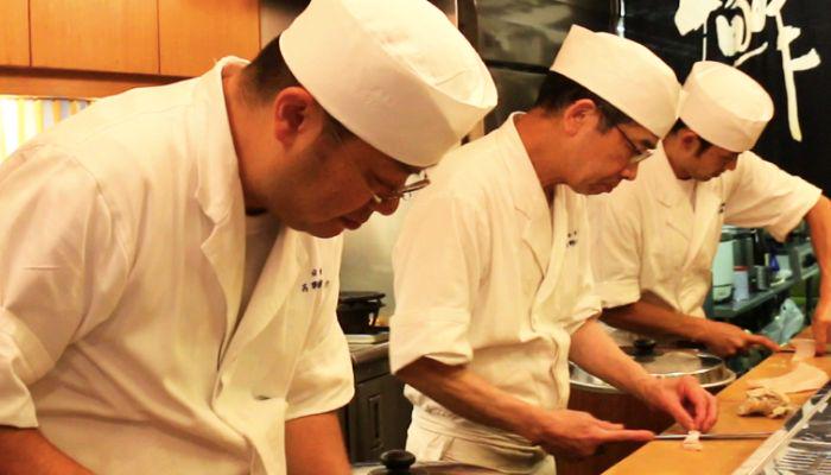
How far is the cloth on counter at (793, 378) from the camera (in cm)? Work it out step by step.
Edges: (749, 387), (827, 374)
Real span ≈ 19.7 cm
Apparent span = √((827 - 749)² + (387 - 374)²) = 79 px
Focal length ≈ 1020 px
Depth = focal length × real span / apparent span = 1020 × 19.7 / 79 = 254.4 cm
